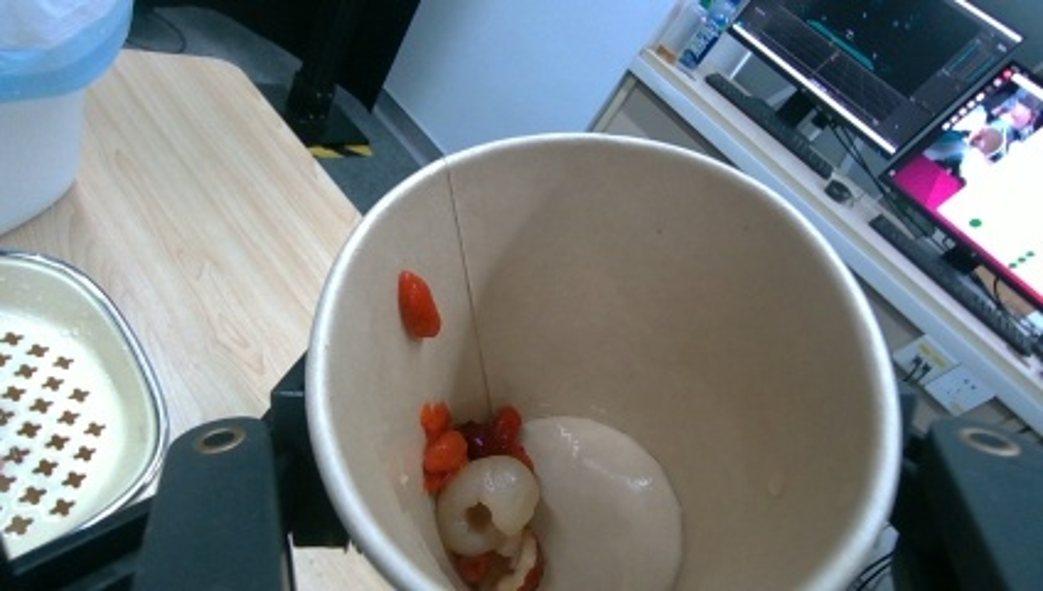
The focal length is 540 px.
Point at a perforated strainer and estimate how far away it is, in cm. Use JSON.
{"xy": [82, 405], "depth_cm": 23.1}
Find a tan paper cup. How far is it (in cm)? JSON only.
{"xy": [653, 306], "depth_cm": 12.1}
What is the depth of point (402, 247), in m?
0.09
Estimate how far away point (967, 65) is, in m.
1.32
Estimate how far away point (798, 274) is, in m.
0.08
